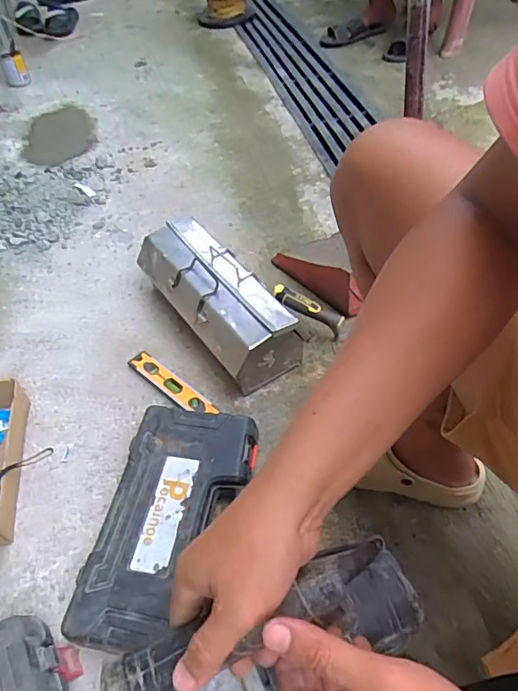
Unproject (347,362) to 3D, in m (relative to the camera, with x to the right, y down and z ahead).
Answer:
(0.057, 0.011, 0.330)

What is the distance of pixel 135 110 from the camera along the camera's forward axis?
167.5cm

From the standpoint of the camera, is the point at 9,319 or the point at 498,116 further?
the point at 9,319

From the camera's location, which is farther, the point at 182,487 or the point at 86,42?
the point at 86,42

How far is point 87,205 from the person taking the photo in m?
1.297

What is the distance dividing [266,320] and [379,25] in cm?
151.3

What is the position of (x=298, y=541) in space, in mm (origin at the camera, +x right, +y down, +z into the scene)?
(24, 121, 310)

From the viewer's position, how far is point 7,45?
5.855 feet

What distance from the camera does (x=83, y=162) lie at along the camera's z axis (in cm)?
146.1

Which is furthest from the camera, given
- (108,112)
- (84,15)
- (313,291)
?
(84,15)

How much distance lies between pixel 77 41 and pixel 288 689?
230.5cm

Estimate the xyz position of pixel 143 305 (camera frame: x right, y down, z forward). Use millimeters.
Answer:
(-244, -84, 1063)

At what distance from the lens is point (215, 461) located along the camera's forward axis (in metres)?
0.753

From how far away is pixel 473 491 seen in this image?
73.1 centimetres

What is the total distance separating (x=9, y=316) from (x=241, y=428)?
609mm

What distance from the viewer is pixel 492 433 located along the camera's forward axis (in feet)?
1.650

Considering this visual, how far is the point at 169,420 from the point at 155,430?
0.029m

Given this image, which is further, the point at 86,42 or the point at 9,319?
the point at 86,42

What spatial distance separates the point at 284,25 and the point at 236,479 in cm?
183.7

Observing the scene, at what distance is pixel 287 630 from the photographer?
0.281m

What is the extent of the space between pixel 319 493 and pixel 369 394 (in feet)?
0.231

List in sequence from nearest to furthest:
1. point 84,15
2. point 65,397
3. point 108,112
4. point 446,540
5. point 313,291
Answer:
1. point 446,540
2. point 65,397
3. point 313,291
4. point 108,112
5. point 84,15

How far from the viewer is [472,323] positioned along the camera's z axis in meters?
0.339
